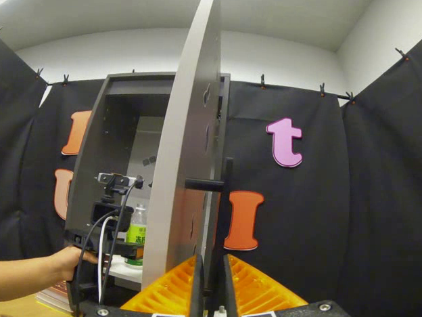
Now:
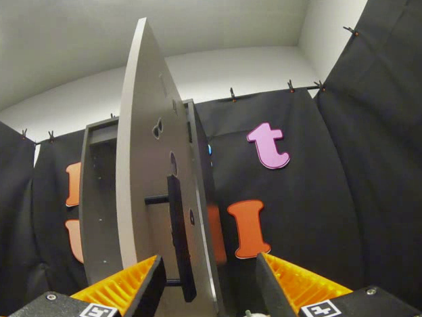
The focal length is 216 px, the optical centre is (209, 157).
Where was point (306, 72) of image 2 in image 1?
[338, 81]
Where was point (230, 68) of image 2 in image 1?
[264, 55]
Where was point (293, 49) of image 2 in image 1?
[332, 55]
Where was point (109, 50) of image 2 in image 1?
[145, 11]
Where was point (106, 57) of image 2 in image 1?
[139, 17]
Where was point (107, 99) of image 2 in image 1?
[128, 55]
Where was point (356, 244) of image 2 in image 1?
[338, 261]
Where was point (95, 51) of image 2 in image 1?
[133, 7]
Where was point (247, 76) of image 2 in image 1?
[279, 67]
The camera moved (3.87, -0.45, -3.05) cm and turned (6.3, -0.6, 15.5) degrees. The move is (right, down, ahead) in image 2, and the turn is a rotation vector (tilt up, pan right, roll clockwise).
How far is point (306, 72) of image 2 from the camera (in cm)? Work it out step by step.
Match in image 1: (338, 81)
Lens distortion: too large to triangulate
Estimated depth ~ 152.3 cm
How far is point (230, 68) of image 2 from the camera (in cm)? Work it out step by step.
Match in image 1: (264, 55)
Lens distortion: too large to triangulate
Estimated depth ~ 162.7 cm
